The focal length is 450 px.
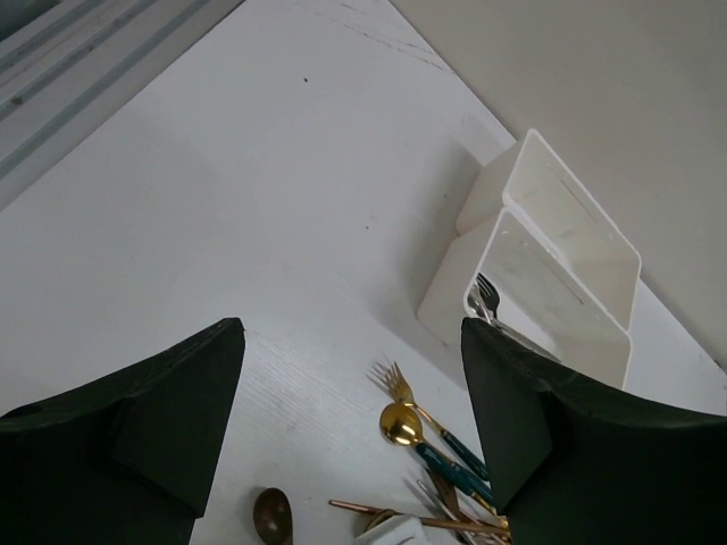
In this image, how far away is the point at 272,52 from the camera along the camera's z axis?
48.0 cm

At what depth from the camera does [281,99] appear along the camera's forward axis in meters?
0.47

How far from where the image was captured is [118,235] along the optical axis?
35.9cm

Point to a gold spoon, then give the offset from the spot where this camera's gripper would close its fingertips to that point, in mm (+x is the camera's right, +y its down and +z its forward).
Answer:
(399, 424), offset (39, 132, 305)

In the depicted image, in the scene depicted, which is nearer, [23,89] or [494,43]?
[23,89]

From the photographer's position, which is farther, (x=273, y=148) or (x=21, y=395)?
(x=273, y=148)

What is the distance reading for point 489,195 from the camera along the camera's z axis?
1.716ft

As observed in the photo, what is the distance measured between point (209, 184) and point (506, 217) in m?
0.31

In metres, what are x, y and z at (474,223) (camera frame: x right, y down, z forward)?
(0.128, -0.067, 0.529)

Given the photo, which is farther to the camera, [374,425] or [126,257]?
[374,425]

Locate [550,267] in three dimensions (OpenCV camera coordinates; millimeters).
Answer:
(215, -14, 519)

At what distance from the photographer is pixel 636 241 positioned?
75.3 cm

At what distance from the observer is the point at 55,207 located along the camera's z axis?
339 millimetres

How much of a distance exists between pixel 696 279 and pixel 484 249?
55.2cm

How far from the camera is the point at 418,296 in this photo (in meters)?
0.51

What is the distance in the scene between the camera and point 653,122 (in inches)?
22.83

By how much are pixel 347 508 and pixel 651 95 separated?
0.60 m

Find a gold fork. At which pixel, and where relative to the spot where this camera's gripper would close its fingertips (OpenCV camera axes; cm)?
[395, 380], offset (3.7, 9.1, 32.0)

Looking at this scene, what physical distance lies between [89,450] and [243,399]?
1.088 ft
